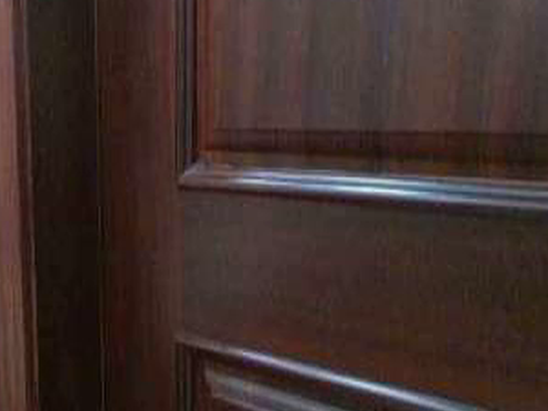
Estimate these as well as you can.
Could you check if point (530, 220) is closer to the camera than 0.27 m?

no

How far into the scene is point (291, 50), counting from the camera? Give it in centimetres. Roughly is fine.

approx. 57 cm

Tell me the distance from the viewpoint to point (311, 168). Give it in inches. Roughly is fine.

approx. 23 in

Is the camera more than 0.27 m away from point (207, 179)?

yes

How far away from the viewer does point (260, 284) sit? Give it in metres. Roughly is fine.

approx. 0.60 m

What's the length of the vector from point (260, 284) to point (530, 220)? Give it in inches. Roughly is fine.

approx. 10 in

